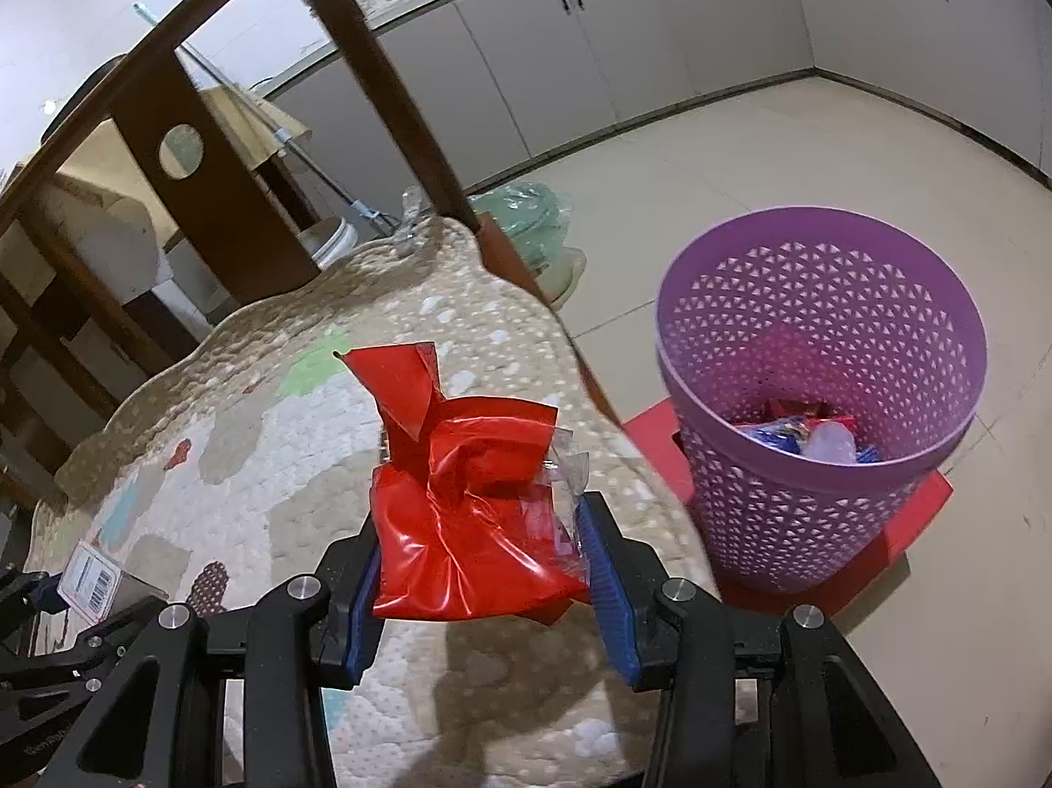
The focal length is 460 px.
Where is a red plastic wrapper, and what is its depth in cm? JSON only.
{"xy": [464, 521], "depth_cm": 9.7}
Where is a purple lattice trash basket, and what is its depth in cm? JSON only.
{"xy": [784, 302], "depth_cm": 29.6}
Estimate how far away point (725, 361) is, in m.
0.324
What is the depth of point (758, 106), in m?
1.278
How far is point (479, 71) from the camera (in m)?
1.256
